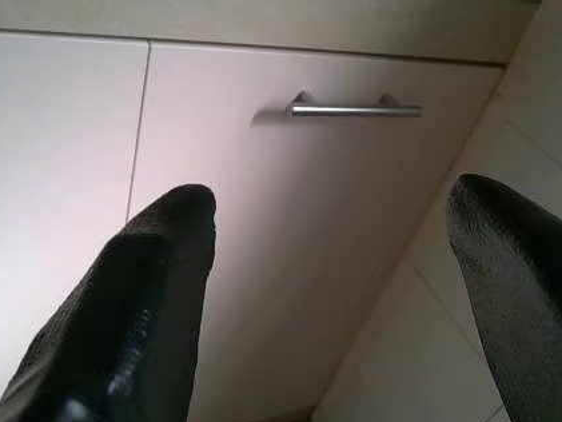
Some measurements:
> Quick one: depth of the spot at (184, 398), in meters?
Estimated at 0.079 m.
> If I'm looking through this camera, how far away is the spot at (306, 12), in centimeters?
Estimated at 45.0 cm.
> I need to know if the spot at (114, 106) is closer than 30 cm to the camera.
no
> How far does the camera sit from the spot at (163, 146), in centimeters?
Looks like 49.1 cm.
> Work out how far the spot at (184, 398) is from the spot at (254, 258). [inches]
23.0 in
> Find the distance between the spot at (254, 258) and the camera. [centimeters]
Somewhere near 66.2 cm.
